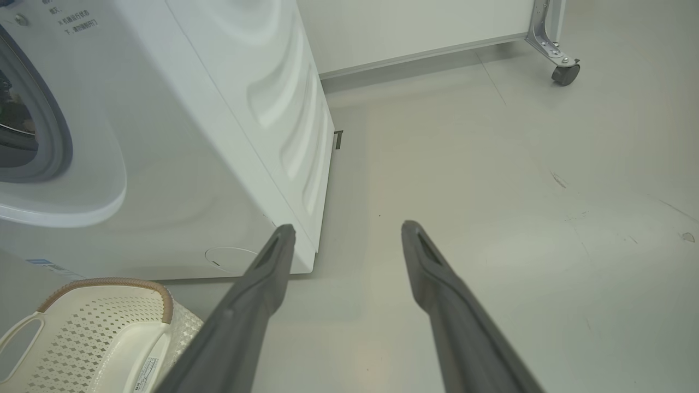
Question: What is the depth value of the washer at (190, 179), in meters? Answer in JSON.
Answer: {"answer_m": 0.289}

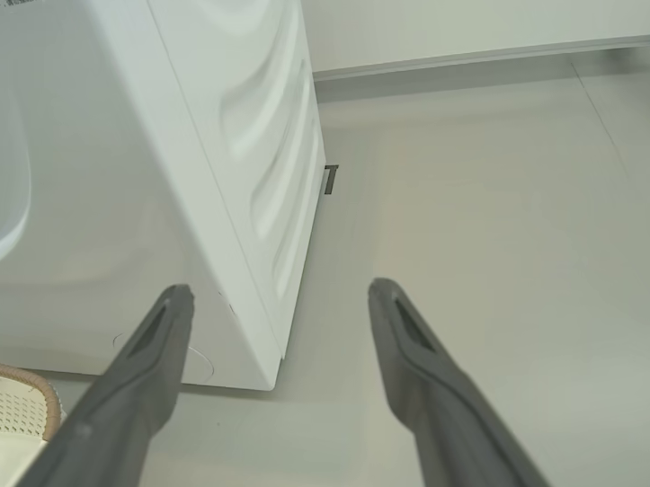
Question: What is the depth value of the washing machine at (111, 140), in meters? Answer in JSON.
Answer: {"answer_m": 0.247}

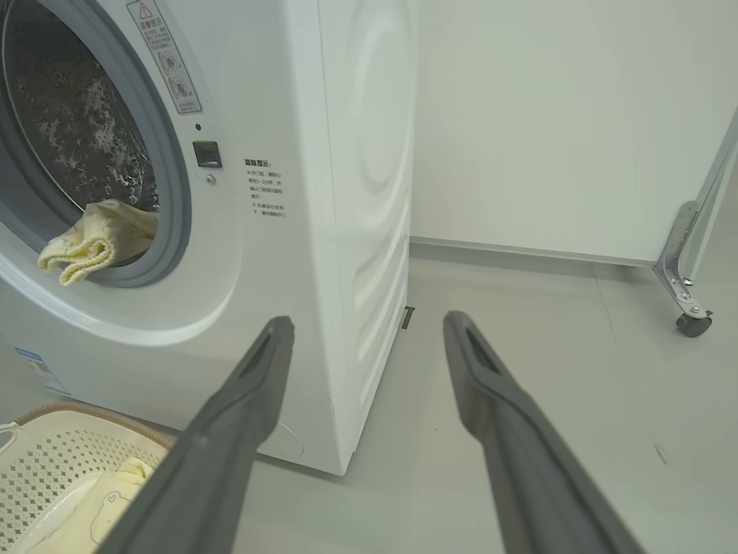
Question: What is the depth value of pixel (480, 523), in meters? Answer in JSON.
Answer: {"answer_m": 0.494}

